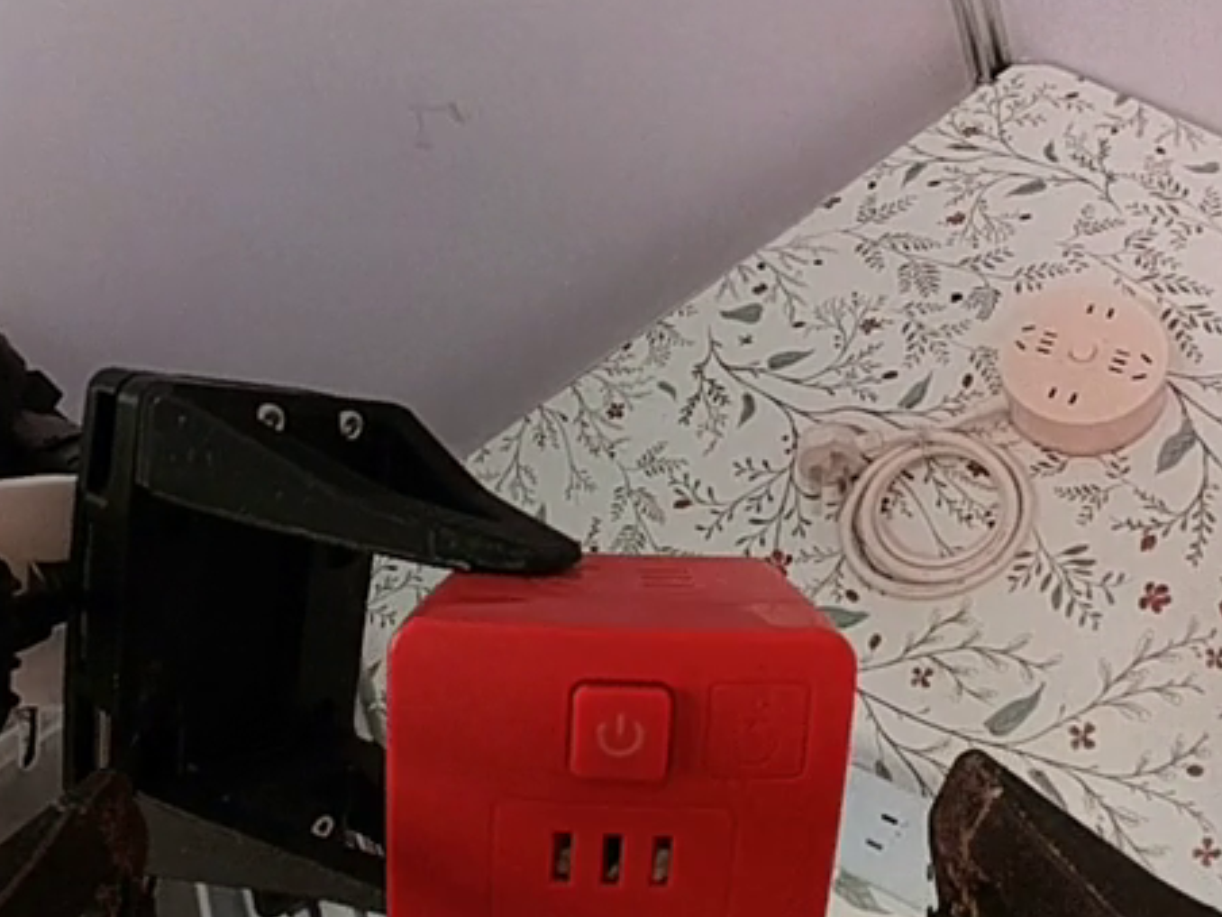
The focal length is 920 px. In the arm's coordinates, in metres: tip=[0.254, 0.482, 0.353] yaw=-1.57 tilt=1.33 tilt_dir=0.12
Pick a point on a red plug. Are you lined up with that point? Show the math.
Red plug: pixel (620, 734)
Where the gripper would land if it went straight down: (600, 867)
Offset right in the image ≈ 0.008 m
Offset up in the image ≈ 0.012 m
Image right, in the arm's axes = (cos(yaw), sin(yaw)) = (cos(-1.57), sin(-1.57)) = (0.001, -1.000)
Image up, in the arm's axes = (-sin(yaw), cos(yaw)) = (1.000, 0.001)
Move = offset right · image right + offset up · image up = 0.008 · (0.001, -1.000) + 0.012 · (1.000, 0.001) = (0.012, -0.008) m
Goal = tip + move = (0.254, 0.482) + (0.012, -0.008) = (0.266, 0.474) m
Distance to move = √(0.012² + (-0.008)²) = 0.014 m
Lined up (within 0.02 m)? 0.014 < 0.02, so yes
